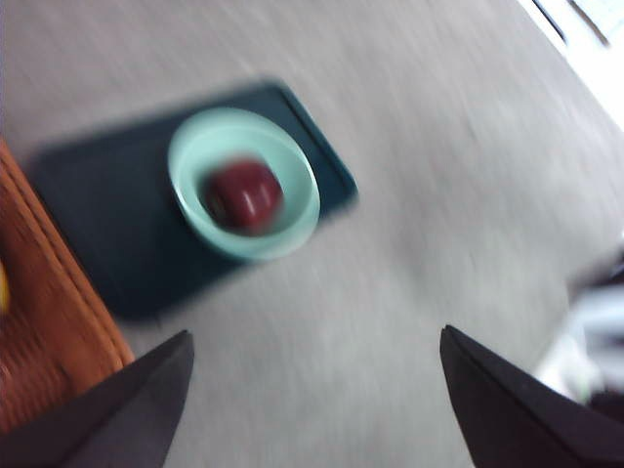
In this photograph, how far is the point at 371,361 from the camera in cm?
40.5

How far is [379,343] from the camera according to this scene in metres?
0.415

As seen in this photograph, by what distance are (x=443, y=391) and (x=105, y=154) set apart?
1.225 ft

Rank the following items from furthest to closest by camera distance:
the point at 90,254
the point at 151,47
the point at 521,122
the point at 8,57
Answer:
the point at 521,122
the point at 151,47
the point at 8,57
the point at 90,254

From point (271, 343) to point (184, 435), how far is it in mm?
94

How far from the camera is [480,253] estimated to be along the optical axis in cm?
51.7

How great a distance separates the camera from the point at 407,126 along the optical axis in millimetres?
555

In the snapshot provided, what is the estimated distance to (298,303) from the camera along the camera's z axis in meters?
0.398

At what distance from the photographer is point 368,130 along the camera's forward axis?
52.4 centimetres

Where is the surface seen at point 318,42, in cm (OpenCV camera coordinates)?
(0.9, -23.7, 55.0)

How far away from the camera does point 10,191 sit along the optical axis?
282mm

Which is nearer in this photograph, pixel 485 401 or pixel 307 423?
pixel 485 401

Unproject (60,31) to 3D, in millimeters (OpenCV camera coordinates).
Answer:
(-231, -186, 412)

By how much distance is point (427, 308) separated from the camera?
45.4 centimetres

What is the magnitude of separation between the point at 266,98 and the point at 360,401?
0.321m

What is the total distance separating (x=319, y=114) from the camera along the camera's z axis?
50.3 cm

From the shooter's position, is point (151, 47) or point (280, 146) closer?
point (280, 146)

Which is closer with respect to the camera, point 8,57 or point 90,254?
point 90,254

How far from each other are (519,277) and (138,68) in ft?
1.553

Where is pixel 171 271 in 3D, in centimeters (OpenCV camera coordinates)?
(-11.5, 3.0, 36.4)

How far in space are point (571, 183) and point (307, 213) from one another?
46.7 centimetres

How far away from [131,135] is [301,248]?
183 millimetres

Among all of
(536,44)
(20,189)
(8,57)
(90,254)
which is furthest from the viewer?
(536,44)
